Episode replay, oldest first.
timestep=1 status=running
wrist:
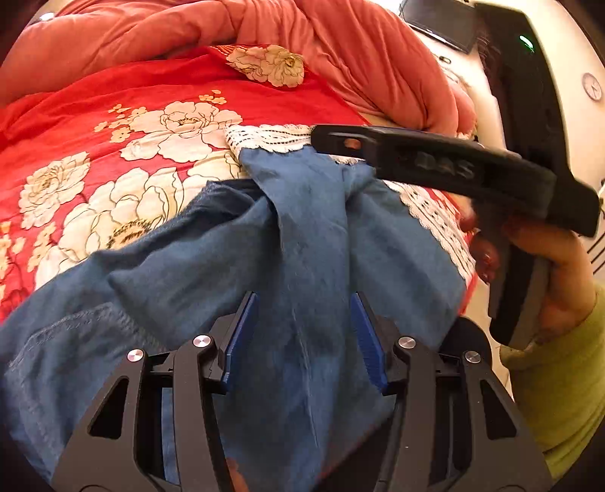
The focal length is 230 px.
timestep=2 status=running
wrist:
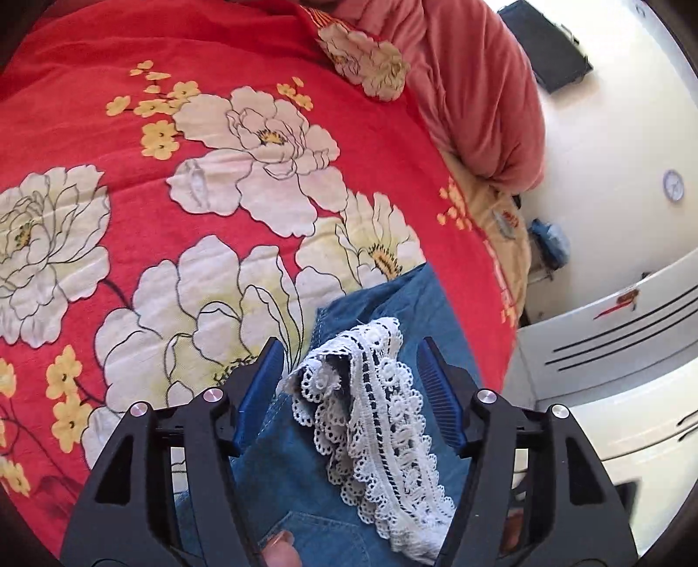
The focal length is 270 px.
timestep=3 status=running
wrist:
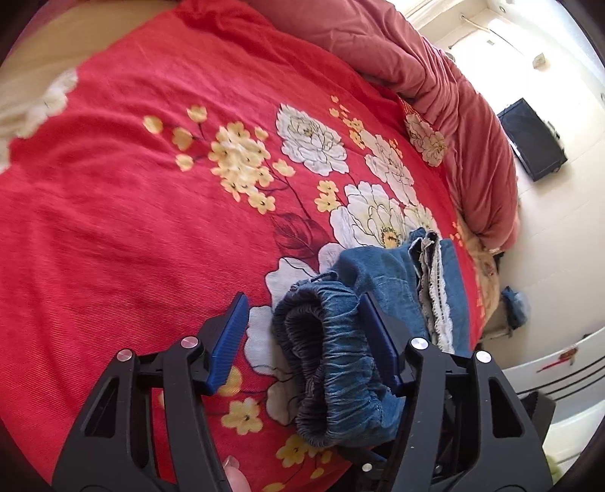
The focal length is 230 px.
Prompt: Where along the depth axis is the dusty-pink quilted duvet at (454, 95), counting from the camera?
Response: 497 mm

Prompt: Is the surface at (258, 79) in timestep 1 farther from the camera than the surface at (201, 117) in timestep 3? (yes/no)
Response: yes

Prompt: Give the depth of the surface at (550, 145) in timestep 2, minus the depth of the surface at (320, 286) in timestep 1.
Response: 1179 mm

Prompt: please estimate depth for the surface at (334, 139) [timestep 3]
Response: 290 mm

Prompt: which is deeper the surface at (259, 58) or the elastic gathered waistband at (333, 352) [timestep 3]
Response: the surface at (259, 58)

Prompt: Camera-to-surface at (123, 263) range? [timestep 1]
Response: 116 mm

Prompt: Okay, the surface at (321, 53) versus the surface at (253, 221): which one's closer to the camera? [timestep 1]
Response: the surface at (253, 221)

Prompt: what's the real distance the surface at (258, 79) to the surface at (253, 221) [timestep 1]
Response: 380 mm

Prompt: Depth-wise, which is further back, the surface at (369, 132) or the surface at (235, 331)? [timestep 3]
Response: the surface at (369, 132)

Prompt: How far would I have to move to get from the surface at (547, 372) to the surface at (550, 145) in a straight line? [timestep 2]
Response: 1767 mm

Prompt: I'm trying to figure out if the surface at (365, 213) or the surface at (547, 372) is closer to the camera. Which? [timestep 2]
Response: the surface at (365, 213)

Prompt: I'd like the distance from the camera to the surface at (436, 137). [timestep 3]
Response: 480 mm

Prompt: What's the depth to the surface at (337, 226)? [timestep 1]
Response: 172 mm

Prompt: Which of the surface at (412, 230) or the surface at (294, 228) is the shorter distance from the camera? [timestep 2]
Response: the surface at (294, 228)

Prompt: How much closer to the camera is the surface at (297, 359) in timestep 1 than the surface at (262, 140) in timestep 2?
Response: 66 mm

